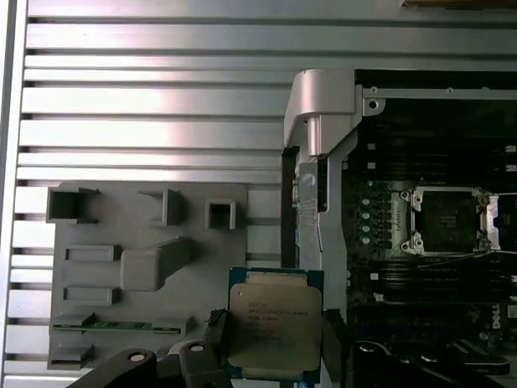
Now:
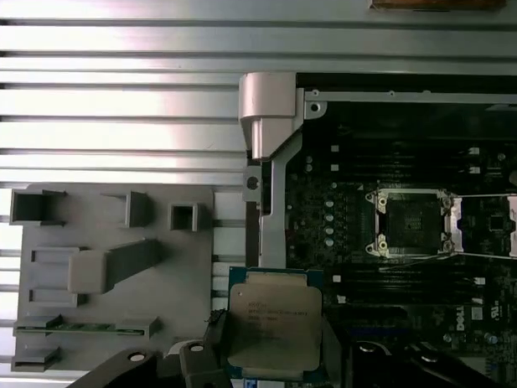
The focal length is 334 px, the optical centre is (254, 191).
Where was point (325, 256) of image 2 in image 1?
[361, 253]
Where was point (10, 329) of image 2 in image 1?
[46, 328]
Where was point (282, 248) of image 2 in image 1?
[341, 244]
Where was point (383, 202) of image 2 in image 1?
[418, 200]
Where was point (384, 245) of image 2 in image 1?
[420, 243]
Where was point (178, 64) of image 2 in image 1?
[210, 62]
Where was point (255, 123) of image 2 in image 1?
[313, 120]
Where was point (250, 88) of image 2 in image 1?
[308, 85]
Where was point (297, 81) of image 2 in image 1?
[355, 78]
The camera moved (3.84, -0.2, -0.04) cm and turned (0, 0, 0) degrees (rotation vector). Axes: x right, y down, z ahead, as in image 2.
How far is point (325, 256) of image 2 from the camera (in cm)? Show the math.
In image 1: (361, 253)
Lens distortion: small
With the camera's turn undone = (361, 253) rotated by (0, 0, 0) degrees = (361, 253)
Disparity in x = 361 - 325 = 36 px
Pixels from centre = 361 - 254 = 107 px
Depth = (focal length × move right - pixels from centre × move ahead) / disparity = (334 × 3.84 - 107 × (-0.04)) / 36 = (1282.56 - (-4.28)) / 36 = 1286.84 / 36 = 35.7 cm
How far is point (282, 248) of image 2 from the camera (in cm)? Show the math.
In image 1: (341, 244)
Lens distortion: small
With the camera's turn undone = (341, 244) rotated by (0, 0, 0) degrees = (341, 244)
Disparity in x = 341 - 282 = 59 px
Pixels from centre = 341 - 254 = 87 px
Depth = (focal length × move right - pixels from centre × move ahead) / disparity = (334 × 3.84 - 87 × (-0.04)) / 59 = (1282.56 - (-3.48)) / 59 = 1286.04 / 59 = 21.8 cm
